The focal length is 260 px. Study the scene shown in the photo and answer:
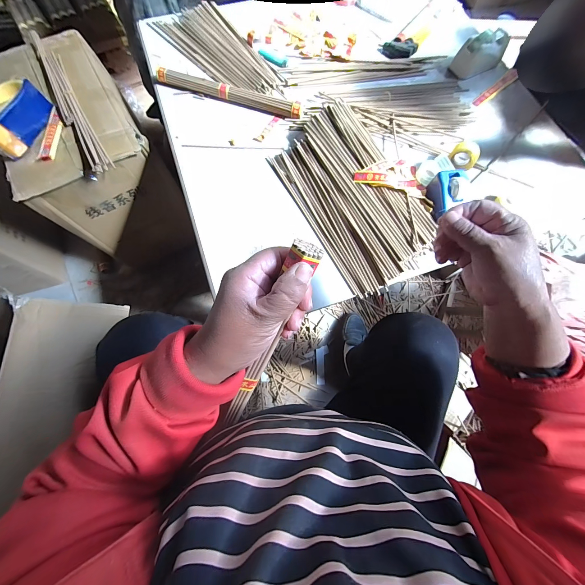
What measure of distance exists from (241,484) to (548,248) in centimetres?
126.9

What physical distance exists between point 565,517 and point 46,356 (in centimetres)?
65.3

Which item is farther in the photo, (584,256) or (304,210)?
(584,256)

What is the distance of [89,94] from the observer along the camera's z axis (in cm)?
59.7

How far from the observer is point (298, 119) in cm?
52.8

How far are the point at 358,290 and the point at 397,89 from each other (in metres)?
0.47

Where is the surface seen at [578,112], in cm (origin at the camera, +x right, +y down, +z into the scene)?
(86.3, -54.3, 78.3)

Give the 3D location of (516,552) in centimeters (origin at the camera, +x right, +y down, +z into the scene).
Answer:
(13.0, 15.0, 15.0)

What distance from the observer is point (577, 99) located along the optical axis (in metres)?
0.78

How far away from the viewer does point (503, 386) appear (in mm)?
257

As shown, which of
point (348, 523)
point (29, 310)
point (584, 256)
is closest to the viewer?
point (348, 523)

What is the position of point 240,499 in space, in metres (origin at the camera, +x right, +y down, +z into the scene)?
(-0.034, 0.136, 0.170)

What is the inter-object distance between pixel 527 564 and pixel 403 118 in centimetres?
64.8

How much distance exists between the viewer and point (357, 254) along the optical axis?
1.451 feet

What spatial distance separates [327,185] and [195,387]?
410 millimetres

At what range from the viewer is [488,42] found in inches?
21.71

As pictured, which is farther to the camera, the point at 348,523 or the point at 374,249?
the point at 374,249

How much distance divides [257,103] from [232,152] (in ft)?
0.43

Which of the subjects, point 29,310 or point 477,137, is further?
point 477,137

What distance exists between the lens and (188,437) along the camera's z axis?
204mm

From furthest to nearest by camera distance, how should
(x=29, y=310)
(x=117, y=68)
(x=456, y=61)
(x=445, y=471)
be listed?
(x=117, y=68), (x=456, y=61), (x=445, y=471), (x=29, y=310)

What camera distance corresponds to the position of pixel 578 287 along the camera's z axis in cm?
58.0

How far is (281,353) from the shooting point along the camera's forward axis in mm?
819
